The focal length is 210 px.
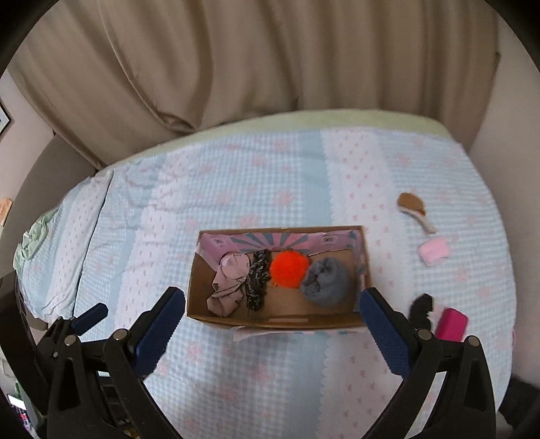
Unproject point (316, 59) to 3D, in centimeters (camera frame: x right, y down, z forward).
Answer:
(15.4, -56.3, 49.8)

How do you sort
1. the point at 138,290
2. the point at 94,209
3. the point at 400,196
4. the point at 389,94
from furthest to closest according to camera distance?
the point at 94,209
the point at 389,94
the point at 138,290
the point at 400,196

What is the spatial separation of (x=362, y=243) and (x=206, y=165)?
0.52m

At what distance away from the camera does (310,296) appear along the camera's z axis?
337 millimetres

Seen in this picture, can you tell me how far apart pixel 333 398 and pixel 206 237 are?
1.333 ft

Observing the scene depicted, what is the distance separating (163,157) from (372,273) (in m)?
0.82

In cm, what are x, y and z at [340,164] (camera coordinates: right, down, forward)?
(18.5, -17.4, 50.8)

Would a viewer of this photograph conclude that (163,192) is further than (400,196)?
Yes

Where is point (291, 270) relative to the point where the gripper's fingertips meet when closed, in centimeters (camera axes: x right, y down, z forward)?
(3.6, 3.4, 23.2)

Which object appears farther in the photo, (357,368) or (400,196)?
(400,196)

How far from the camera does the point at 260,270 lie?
1.330 feet

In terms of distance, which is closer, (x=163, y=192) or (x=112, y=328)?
(x=112, y=328)

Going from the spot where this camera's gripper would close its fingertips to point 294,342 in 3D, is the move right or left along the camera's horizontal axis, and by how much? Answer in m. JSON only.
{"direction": "right", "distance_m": 0.045}

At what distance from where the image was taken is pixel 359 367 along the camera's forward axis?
0.982ft

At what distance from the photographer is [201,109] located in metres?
0.68

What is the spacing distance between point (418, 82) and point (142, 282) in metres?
1.13

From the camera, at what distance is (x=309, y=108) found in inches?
26.89

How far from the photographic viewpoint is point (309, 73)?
55.0cm

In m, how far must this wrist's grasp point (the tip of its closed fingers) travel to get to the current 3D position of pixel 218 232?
0.28

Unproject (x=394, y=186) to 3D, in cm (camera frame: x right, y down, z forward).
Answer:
(31.1, -11.2, 44.6)

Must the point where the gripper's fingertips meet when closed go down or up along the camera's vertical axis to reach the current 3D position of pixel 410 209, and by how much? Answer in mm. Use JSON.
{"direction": "up", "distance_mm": 83}

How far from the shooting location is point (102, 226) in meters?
0.65

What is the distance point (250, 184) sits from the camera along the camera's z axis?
54.5cm

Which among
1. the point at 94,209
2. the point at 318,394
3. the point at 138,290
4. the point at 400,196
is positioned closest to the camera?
the point at 318,394

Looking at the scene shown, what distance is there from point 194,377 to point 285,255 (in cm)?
33.6

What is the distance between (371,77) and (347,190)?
1.530ft

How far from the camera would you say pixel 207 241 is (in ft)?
1.31
